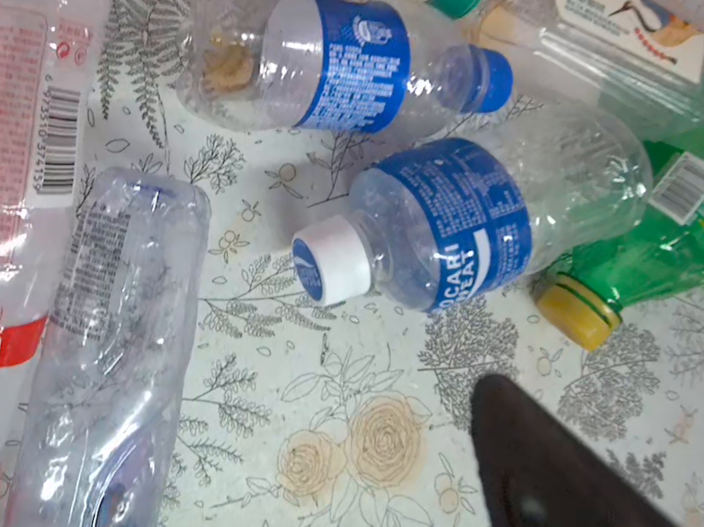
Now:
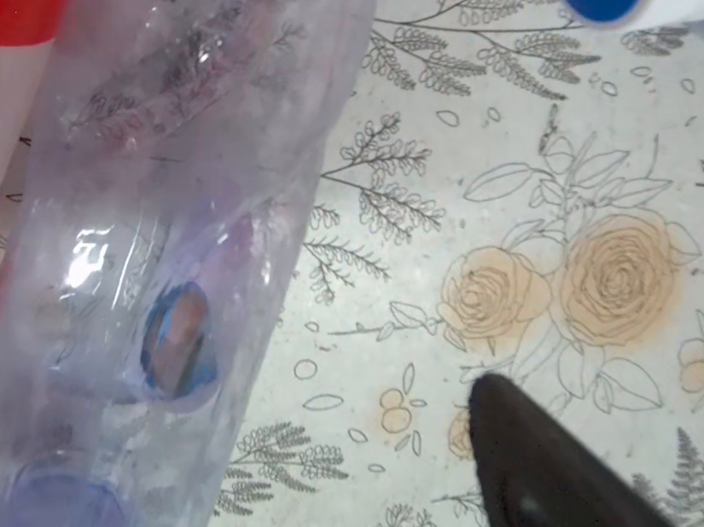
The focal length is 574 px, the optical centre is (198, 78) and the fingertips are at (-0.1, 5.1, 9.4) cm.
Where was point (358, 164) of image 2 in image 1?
[215, 388]
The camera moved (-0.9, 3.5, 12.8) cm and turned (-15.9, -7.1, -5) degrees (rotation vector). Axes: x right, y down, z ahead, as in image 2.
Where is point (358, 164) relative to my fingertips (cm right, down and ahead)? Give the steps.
Match in image 1: (215, 388)
Lens distortion: small
Without the rotation = (215, 388) rotated by (15.9, 7.1, 5) degrees = (264, 210)
Parallax in x = 264 - 358 = -94 px
Pixels from centre = 264 - 198 = 66 px
Depth = (focal length · move right - pixels from centre · move ahead) / parallax = (574 · (-0.9) - 66 · 12.8) / (-94) = (-516.6 - 844.8) / (-94) = -1361.4 / (-94) = 14.5 cm
Right of the camera ≈ 4.1 cm
Down from the camera ≈ 2.0 cm
Offset = (right, down, depth) - fingertips = (4.1, 2.0, 14.5) - (-0.1, 5.1, 9.4) = (4.2, -3.1, 5.1) cm
Would the fingertips close on that exact spot? no
